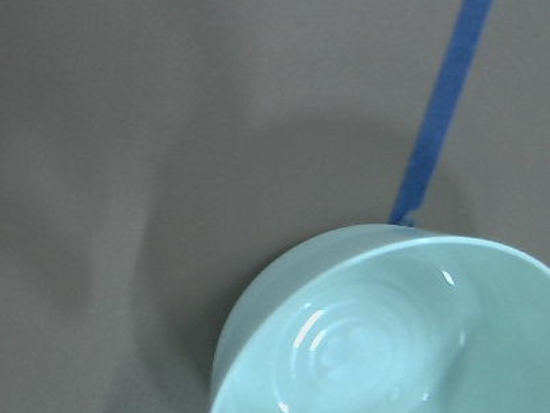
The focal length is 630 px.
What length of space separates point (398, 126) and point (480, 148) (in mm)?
30

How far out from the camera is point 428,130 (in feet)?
0.670

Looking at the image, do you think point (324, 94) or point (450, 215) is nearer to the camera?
point (324, 94)

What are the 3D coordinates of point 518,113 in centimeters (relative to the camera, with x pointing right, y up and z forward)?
(8.0, 3.1, 21.1)

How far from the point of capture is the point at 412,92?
199 millimetres

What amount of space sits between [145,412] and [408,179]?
114 mm

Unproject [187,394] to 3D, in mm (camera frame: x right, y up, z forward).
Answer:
(-29, -62, 209)

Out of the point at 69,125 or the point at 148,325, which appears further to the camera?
the point at 148,325

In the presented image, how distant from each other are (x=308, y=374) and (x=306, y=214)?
2.13 inches

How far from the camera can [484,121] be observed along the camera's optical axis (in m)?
0.209

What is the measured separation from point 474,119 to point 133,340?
0.130 m

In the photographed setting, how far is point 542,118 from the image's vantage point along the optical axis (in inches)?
8.42

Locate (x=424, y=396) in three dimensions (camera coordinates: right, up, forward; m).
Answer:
(0.052, -0.066, 0.228)

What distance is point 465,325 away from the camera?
22.1 centimetres

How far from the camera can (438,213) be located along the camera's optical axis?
0.703 ft

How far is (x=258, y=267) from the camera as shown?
203 mm

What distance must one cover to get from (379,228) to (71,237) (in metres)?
0.093

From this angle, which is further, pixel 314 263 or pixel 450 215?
pixel 450 215

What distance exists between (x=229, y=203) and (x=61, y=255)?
2.07 inches

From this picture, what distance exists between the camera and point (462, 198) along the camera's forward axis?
215mm

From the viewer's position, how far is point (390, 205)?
8.22 inches
